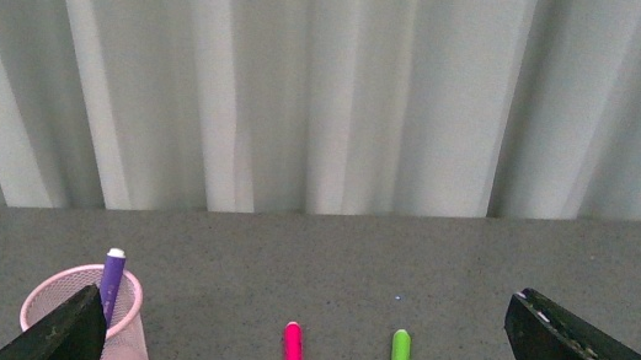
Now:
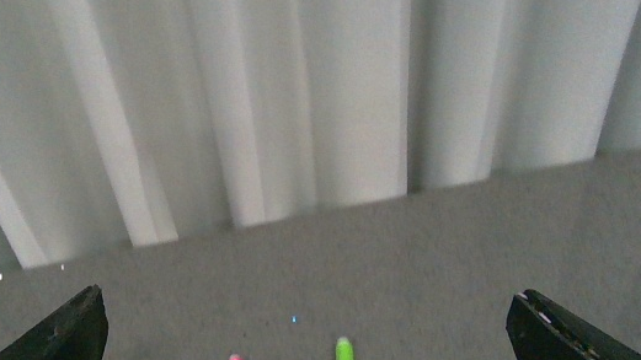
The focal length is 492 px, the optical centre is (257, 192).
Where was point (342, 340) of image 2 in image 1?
[401, 332]
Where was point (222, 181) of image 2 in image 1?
[306, 167]
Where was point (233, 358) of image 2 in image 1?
[291, 324]
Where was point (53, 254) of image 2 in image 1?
[136, 202]
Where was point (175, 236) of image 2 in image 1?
[251, 209]
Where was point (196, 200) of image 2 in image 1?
[277, 181]
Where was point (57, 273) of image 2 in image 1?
[137, 218]
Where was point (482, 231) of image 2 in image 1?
[561, 265]
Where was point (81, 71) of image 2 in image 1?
[205, 34]
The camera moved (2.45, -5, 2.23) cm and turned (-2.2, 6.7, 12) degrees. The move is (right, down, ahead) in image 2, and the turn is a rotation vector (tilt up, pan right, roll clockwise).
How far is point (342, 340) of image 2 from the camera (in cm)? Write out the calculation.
Same point in image 1: (401, 332)
Lens distortion: small
Without the rotation = (401, 332) rotated by (2.2, -6.7, -12) degrees = (362, 282)
Shift in y = 282 - 340 = -58 px
Pixels from centre = 282 - 192 = 90 px
Depth = (focal length * move down - pixels from centre * move ahead) / shift = (492 * (-5) - 90 * 2.23) / (-58) = (-2460 - 200.7) / (-58) = -2660.7 / (-58) = 45.9 cm
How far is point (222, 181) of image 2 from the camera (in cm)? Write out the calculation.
Same point in image 1: (306, 167)
Lens distortion: small
Without the rotation = (306, 167) rotated by (2.2, -6.7, -12) degrees = (241, 145)
Shift in y = 145 - 181 = -36 px
Pixels from centre = 145 - 192 = -47 px
Depth = (focal length * move down - pixels from centre * move ahead) / shift = (492 * (-5) - (-47) * 2.23) / (-36) = (-2460 - (-104.81)) / (-36) = -2355.19 / (-36) = 65.4 cm
